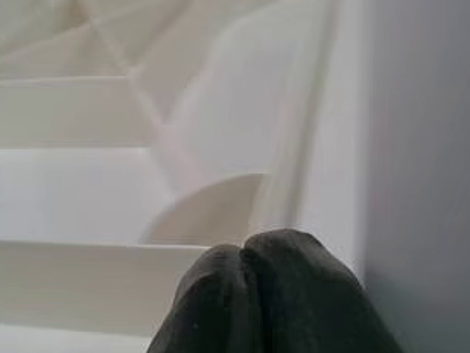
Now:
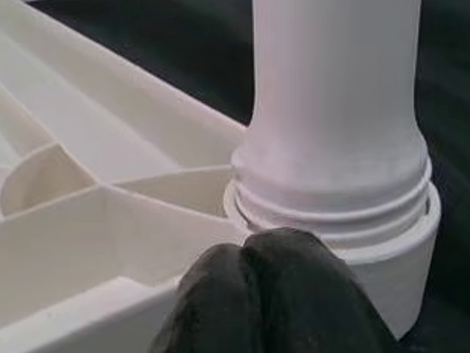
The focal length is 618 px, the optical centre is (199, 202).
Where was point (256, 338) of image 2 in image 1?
on the gripper
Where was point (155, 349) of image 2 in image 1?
on the gripper
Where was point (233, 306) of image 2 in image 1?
on the gripper
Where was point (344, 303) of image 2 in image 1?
on the gripper
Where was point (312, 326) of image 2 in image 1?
on the gripper
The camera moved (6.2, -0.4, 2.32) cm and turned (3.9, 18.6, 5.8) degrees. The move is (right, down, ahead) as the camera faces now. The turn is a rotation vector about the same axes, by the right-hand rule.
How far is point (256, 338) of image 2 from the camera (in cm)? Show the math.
Same point in image 1: it moves with the camera, so can't triangulate
Estimated depth ≈ 6.7 cm
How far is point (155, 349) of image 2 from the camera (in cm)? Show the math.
Same point in image 1: it moves with the camera, so can't triangulate
Estimated depth ≈ 7.6 cm
